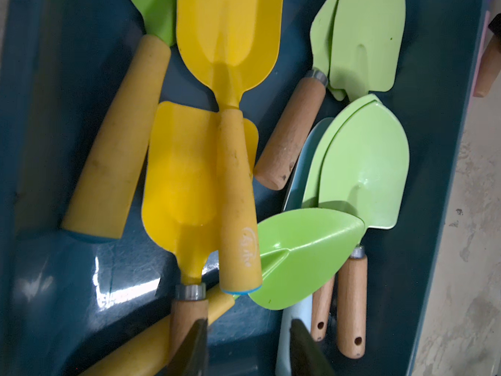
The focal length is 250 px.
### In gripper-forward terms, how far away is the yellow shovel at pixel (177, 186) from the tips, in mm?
about 70 mm

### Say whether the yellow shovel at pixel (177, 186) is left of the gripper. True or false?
true

